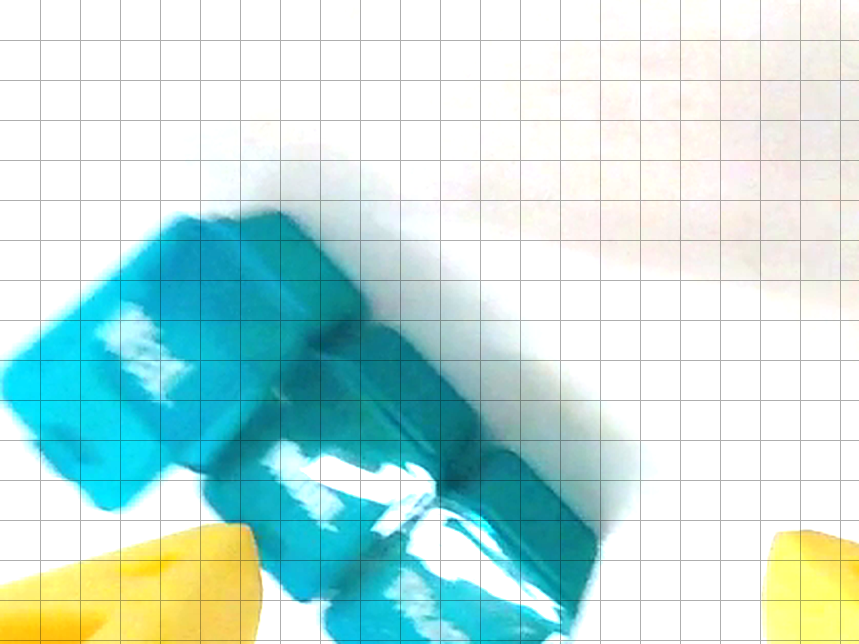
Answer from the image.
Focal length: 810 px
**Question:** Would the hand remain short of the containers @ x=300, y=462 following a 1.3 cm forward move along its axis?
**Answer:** yes

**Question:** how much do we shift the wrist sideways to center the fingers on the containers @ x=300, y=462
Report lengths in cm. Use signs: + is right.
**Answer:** -3.3

